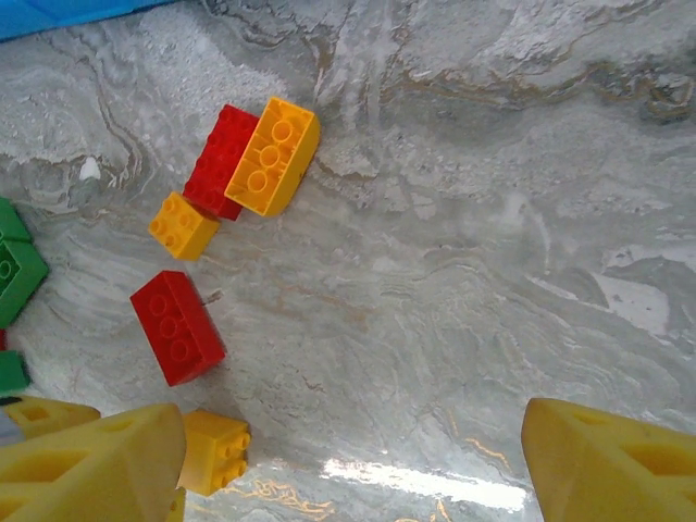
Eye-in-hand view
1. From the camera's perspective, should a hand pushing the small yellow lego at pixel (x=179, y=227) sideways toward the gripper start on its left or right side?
left
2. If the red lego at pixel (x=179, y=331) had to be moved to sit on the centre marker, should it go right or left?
right
